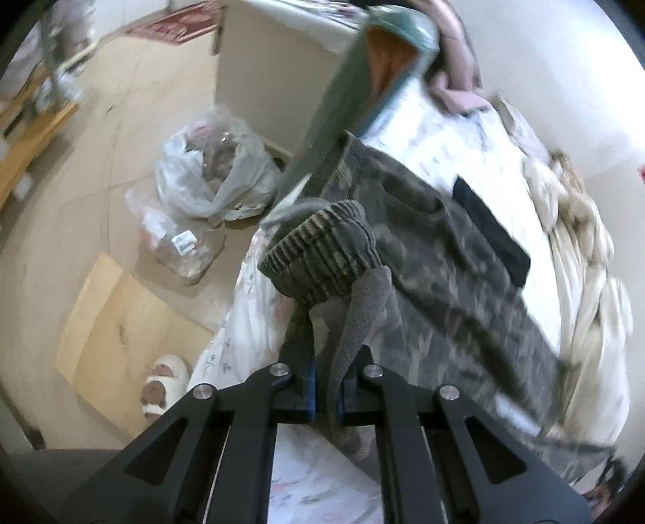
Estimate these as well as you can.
The spot at pixel column 134, row 280 nearer to the lens than the spot at pixel column 209, row 110? Return a boolean.
true
Which sits closer to the camera, the spot at pixel column 203, row 263 or the spot at pixel column 462, row 358, in this frame?
the spot at pixel column 462, row 358
I need to know: is the spot at pixel column 238, row 67 over 0.2 metres from the camera? Return a boolean.
true
Estimate the true distance between the spot at pixel column 138, row 129 and the spot at pixel column 134, row 280.
approximately 0.66 metres
The spot at pixel column 138, row 129 closer than the spot at pixel column 339, row 178? Return a boolean.
false
